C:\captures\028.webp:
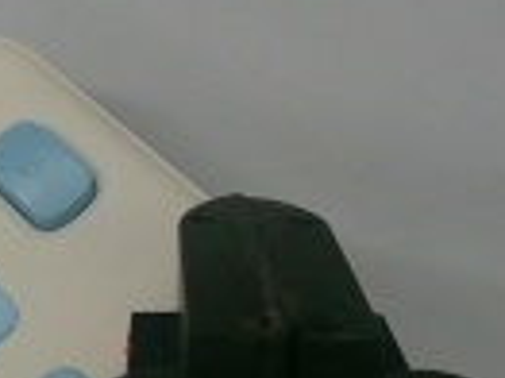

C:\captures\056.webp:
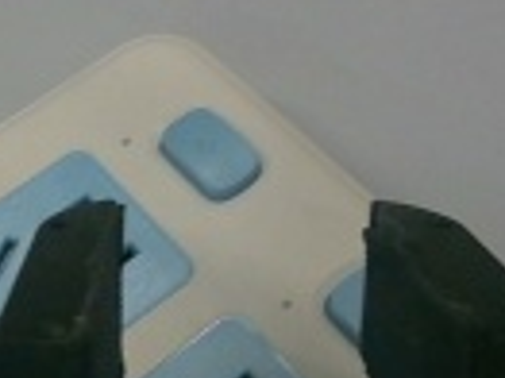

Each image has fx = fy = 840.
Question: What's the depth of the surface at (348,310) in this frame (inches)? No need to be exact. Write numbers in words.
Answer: five inches

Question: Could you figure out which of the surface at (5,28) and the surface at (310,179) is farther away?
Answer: the surface at (5,28)

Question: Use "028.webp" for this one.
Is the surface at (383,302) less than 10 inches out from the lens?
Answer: yes

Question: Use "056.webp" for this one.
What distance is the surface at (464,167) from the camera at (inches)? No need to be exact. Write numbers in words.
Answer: seven inches

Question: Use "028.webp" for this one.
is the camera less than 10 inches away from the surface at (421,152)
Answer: yes

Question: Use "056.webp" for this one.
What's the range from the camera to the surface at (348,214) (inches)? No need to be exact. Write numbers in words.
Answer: six inches

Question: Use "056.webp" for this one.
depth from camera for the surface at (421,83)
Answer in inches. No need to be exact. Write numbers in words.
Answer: eight inches

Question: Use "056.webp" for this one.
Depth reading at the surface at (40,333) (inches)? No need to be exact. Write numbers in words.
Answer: three inches

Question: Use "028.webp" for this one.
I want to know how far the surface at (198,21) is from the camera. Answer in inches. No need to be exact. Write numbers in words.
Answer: seven inches

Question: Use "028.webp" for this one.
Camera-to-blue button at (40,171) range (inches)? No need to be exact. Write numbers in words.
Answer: five inches

